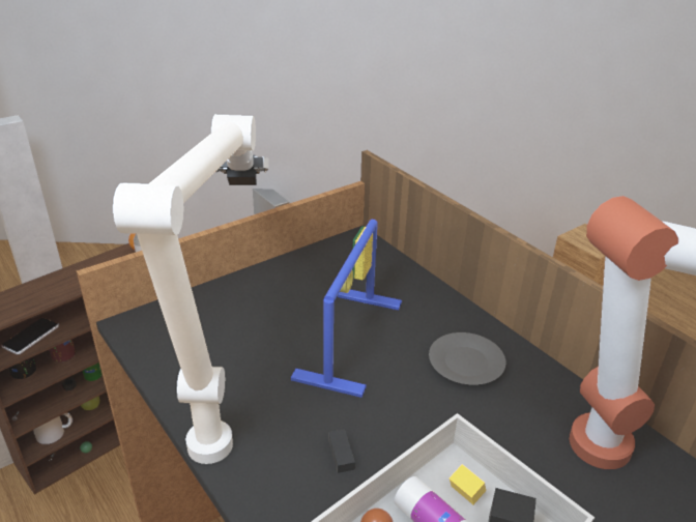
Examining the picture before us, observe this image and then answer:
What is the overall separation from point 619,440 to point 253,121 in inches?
36.07

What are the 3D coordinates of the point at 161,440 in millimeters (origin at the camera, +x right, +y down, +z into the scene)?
(-529, 509, 1890)

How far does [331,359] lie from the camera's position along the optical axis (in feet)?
4.49

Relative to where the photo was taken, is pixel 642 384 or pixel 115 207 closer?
pixel 115 207

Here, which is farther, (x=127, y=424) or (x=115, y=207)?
(x=127, y=424)

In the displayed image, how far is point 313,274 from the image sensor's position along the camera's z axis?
5.756 ft

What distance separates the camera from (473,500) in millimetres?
1160

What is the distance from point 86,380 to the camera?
7.686 feet

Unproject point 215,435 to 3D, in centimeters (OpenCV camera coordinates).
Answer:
(-24.4, 32.3, 123.1)

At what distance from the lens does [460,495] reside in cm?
118.7

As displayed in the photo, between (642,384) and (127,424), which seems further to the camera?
(127,424)

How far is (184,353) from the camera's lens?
1063mm

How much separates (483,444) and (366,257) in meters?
0.51

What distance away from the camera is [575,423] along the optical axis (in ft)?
4.24

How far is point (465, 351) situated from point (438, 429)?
1.053 feet

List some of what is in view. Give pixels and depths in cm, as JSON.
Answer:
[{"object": "block", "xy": [467, 484], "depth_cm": 116.2}, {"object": "plate", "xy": [467, 358], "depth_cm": 148.7}]

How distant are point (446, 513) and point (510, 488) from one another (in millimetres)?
175

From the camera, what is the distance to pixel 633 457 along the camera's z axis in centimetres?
126.7
